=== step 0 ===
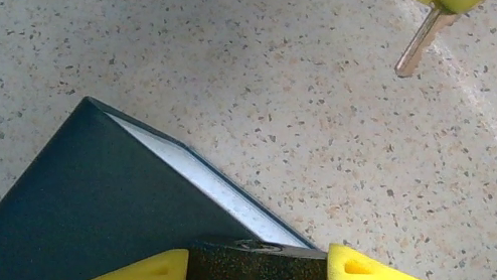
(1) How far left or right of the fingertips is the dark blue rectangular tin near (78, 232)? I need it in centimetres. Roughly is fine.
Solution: 4 cm left.
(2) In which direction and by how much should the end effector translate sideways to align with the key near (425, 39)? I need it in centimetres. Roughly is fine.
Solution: 5 cm right.
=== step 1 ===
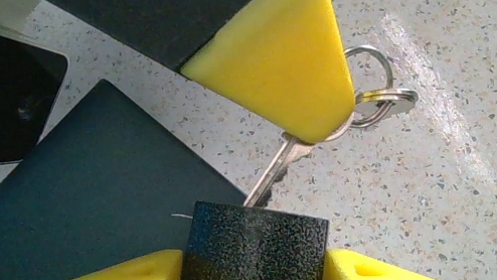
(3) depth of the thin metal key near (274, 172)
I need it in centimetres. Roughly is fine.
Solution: 10 cm.
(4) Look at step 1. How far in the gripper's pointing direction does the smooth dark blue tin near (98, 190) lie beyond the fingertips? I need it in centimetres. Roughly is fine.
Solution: 2 cm.
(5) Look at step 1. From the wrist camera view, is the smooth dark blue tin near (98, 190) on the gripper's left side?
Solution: Yep.
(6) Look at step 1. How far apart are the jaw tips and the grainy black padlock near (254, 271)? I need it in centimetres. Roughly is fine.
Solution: 1 cm.
